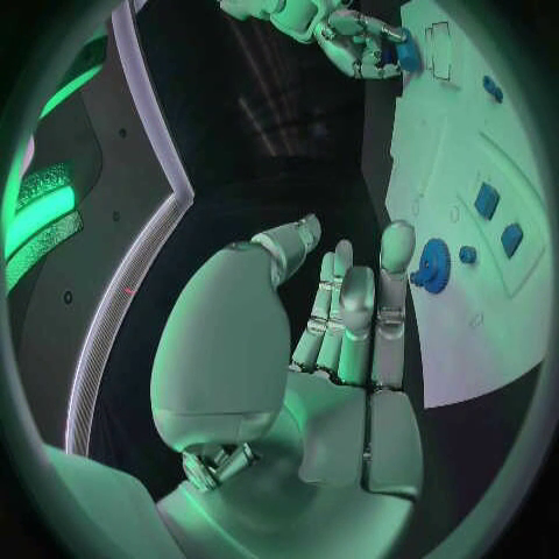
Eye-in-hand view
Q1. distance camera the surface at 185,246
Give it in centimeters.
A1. 108.1 cm

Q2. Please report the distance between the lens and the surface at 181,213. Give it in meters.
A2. 1.331 m

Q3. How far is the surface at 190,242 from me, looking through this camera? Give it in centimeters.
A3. 108.1 cm

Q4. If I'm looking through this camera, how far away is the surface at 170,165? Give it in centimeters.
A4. 116.2 cm

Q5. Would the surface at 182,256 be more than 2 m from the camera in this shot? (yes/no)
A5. no

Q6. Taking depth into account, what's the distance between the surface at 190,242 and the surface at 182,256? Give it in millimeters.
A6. 109 mm

